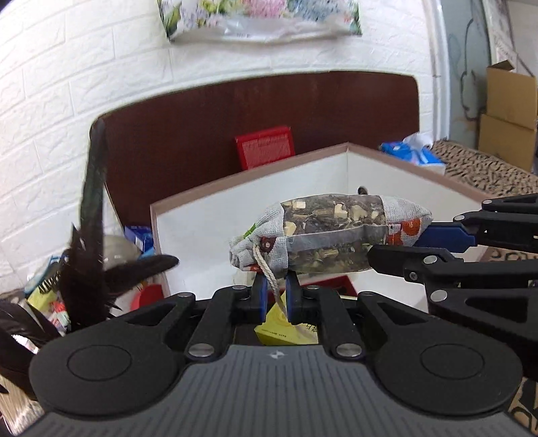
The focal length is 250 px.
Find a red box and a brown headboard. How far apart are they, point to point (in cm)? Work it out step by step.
Red box: pixel (264, 151), depth: about 37.3 cm
Brown headboard: pixel (235, 117), depth: about 36.0 cm
Offset across the image: about 6.8 cm
Depth offset = 37.3 - 36.0 = 1.3 cm
Total distance = sqrt(offset across the image^2 + depth offset^2) = sqrt(6.8^2 + 1.3^2) = 6.9 cm
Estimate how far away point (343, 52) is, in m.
0.418
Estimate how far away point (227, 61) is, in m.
0.337
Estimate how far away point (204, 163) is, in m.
0.364
